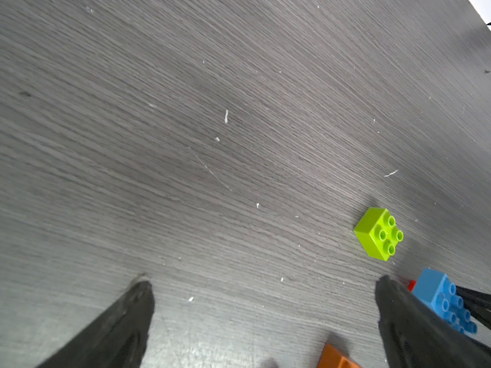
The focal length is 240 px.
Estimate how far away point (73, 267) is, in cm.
12.8
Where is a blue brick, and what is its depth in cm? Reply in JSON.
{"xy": [435, 288], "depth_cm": 20.2}
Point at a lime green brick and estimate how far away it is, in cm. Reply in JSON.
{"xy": [379, 234], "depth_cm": 20.0}
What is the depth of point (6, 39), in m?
0.125
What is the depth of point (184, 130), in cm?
16.1
